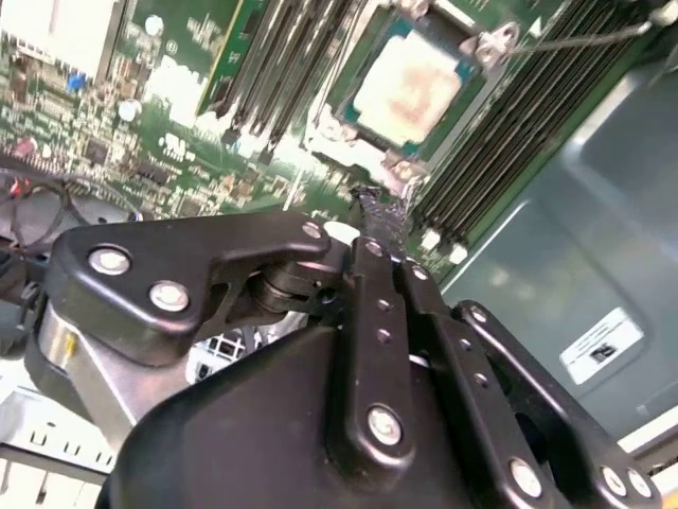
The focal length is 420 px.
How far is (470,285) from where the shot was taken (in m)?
0.252

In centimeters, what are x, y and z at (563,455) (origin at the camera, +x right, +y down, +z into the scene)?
(4.8, 4.3, 8.9)

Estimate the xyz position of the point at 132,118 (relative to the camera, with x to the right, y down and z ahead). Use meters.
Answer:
(-0.107, -0.070, 0.218)

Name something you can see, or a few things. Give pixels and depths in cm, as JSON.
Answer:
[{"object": "cpu", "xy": [412, 89], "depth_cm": 20.7}]

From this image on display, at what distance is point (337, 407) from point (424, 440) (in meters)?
0.019

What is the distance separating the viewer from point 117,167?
0.783 feet

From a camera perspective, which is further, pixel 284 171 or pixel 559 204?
pixel 284 171

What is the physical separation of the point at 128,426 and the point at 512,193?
0.233 metres

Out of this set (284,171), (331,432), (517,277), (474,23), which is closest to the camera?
(331,432)

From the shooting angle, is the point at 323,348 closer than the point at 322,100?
Yes

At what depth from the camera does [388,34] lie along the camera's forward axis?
0.644 feet

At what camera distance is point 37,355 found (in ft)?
0.253

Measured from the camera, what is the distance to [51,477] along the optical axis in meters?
0.457

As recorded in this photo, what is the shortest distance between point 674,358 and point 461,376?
0.099 metres

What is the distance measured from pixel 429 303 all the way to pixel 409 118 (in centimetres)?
13.0

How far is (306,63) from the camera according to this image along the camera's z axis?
0.674 feet

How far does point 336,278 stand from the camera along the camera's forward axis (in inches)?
4.52

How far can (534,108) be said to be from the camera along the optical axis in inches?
8.58
